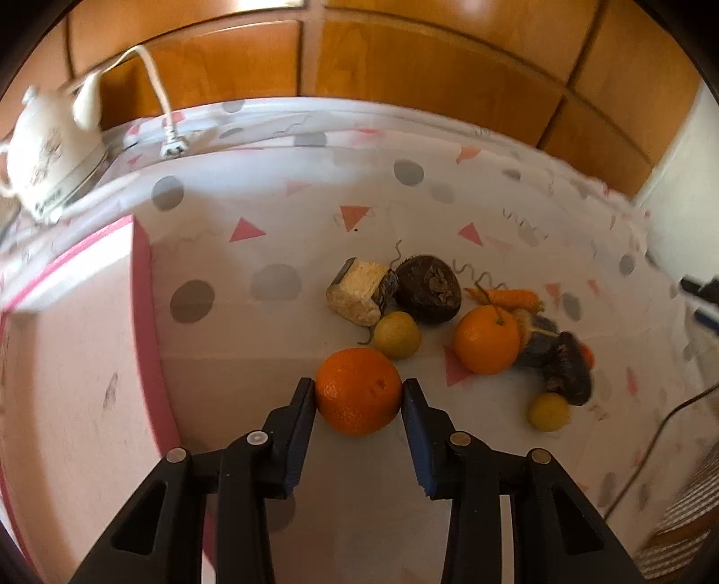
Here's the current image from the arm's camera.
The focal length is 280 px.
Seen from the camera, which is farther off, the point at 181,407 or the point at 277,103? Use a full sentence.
When the point at 181,407 and the point at 277,103 are compared by camera distance, the farther is the point at 277,103.
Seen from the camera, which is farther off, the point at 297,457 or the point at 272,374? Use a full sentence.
When the point at 297,457 and the point at 272,374 are compared by camera distance, the farther is the point at 272,374.
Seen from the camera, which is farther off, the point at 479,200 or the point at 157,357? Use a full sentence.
When the point at 479,200 and the point at 157,357 are compared by camera distance, the farther is the point at 479,200.
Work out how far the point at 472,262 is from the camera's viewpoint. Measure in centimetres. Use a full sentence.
The point at 472,262 has a depth from the camera of 20.4 cm.
